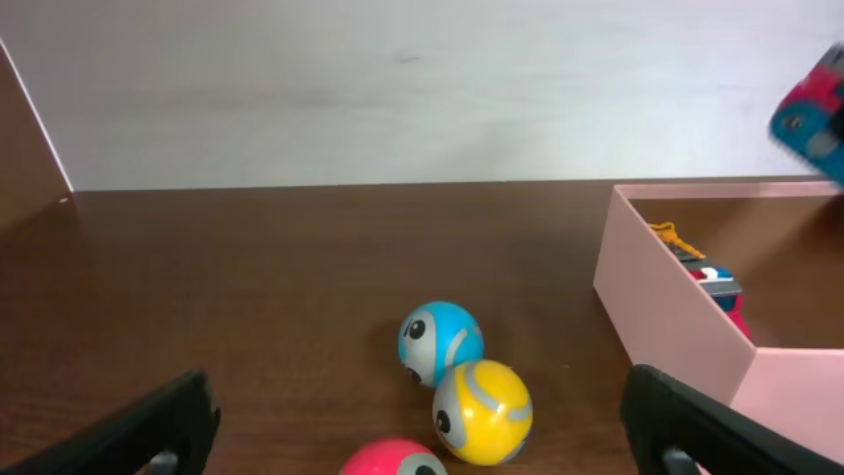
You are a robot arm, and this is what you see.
Sweeping upward from the bottom border of the picture, would the red ball at x=391, y=455 be reached before the blue ball at x=441, y=341?
Answer:
Yes.
A scanner reads this picture one horizontal line at a time, beginning with the top line. Which of the red ball at x=391, y=455 or the blue ball at x=441, y=341 does it reach first?
Answer:
The blue ball.
